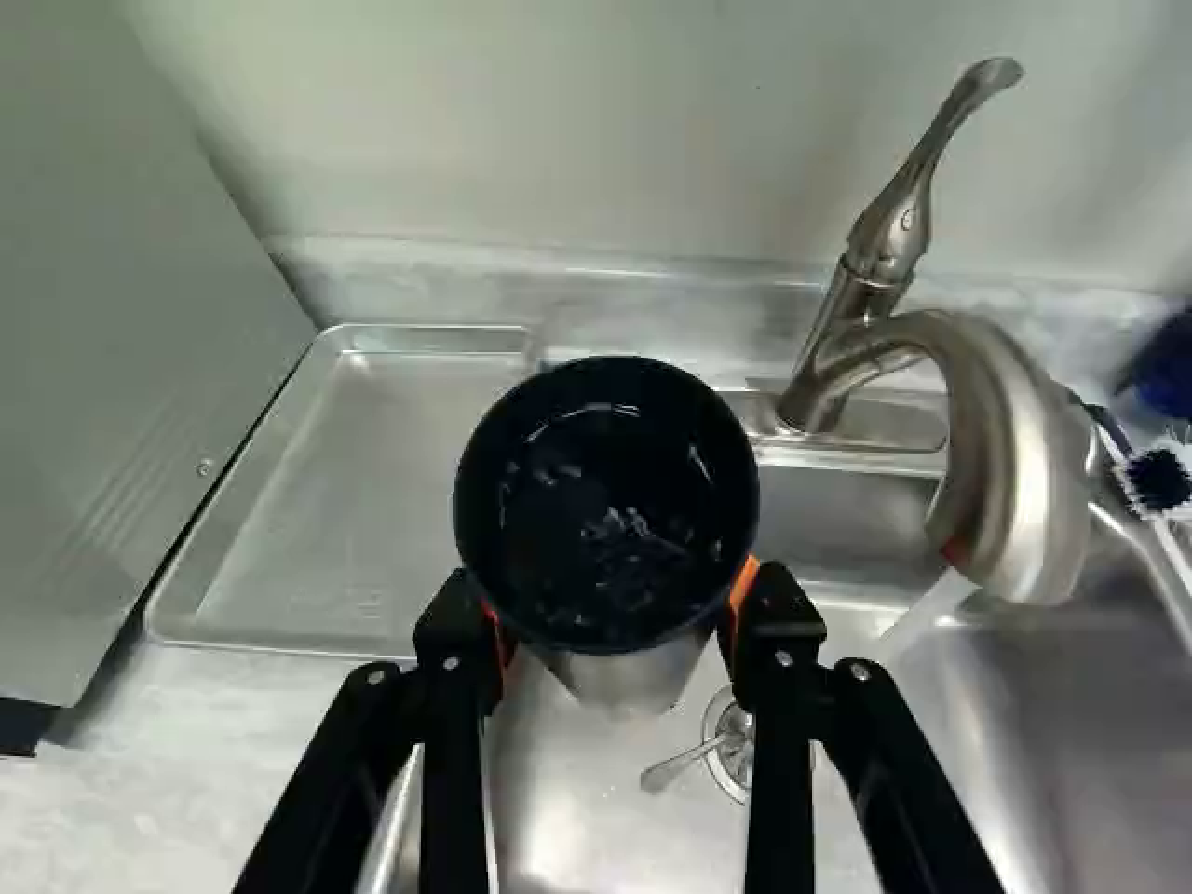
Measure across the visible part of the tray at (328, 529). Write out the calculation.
Physical span ~ 31.8 cm
Opposite edges: (271, 648), (426, 325)
Span in the image = sqrt((426 - 271)**2 + (648 - 325)**2) = 358 px
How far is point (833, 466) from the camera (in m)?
0.401
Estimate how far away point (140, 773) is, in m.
0.263
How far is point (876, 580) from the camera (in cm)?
52.2
